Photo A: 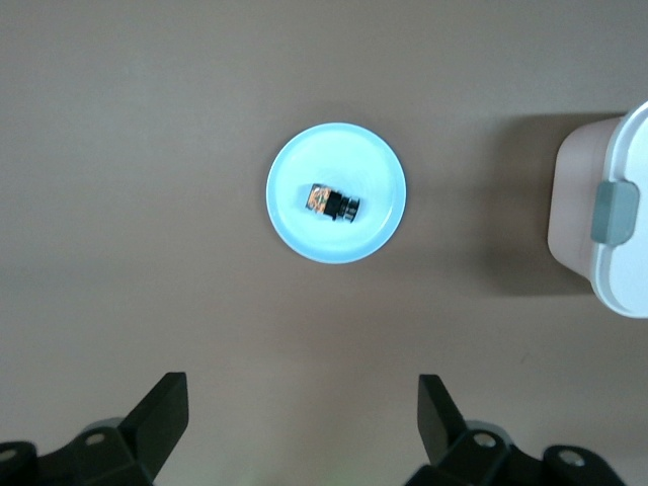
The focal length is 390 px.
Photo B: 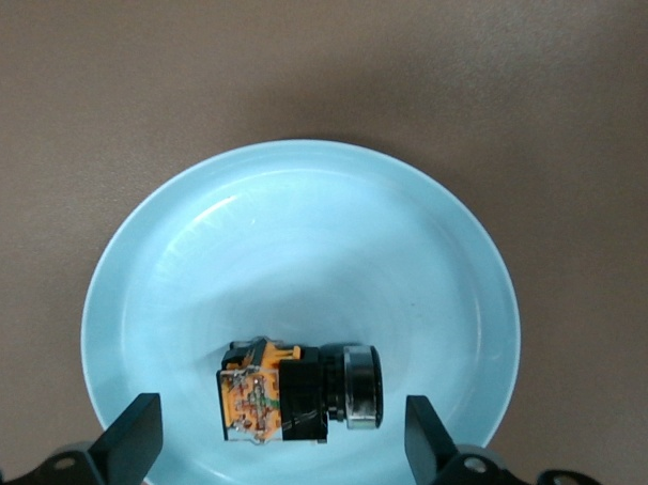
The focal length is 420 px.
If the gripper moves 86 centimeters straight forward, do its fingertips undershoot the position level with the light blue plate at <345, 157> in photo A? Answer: No.
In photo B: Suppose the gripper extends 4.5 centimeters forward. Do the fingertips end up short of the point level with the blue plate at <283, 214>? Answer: No.
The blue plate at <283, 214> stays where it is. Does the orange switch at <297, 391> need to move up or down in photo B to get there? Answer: Up.
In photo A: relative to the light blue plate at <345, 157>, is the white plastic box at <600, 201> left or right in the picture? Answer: Right.
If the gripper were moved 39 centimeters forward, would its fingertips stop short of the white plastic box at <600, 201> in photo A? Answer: No.
